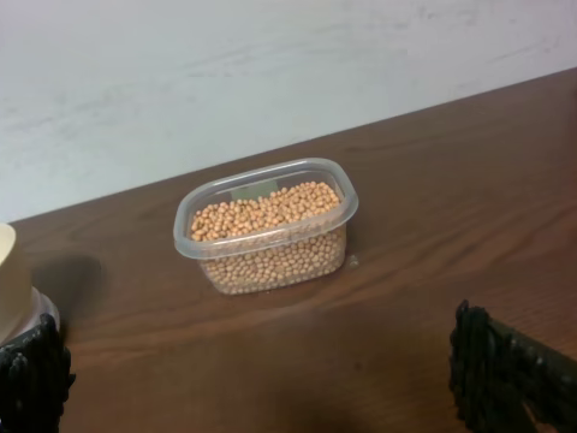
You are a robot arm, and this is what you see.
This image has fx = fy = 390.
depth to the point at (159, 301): 37 centimeters
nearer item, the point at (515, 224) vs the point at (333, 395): the point at (333, 395)
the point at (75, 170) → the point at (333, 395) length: 51 centimeters
